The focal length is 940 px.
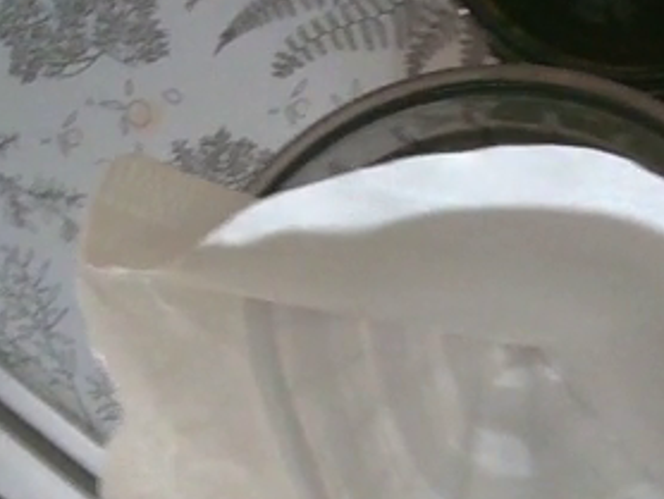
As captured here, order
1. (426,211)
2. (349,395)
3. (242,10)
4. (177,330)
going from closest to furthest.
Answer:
(426,211), (177,330), (349,395), (242,10)

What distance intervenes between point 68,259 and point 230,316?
0.208m

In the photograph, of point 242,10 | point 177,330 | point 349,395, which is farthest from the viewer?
point 242,10

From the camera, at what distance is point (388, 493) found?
165 millimetres

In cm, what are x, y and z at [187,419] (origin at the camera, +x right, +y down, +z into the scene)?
(-2.1, 2.5, 13.9)

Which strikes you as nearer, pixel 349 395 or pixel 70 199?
pixel 349 395

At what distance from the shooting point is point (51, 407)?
13.47 inches

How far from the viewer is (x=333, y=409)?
16.1cm

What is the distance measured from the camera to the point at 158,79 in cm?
33.1

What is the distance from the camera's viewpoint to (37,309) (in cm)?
34.3

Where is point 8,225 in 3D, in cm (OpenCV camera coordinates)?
(-11.4, -0.8, 34.5)

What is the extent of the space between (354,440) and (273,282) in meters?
0.040

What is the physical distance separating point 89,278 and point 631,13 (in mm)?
215

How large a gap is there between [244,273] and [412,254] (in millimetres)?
24

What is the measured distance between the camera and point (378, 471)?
6.51 inches

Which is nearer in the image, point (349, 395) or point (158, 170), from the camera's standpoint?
point (158, 170)

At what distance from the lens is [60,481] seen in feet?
1.123

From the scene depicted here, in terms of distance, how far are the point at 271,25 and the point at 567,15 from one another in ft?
0.324

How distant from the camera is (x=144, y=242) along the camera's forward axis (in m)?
0.128

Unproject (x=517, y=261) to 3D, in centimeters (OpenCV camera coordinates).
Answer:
(2.7, 0.2, 13.5)

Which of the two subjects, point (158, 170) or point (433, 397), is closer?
point (158, 170)

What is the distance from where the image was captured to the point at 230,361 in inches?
5.76
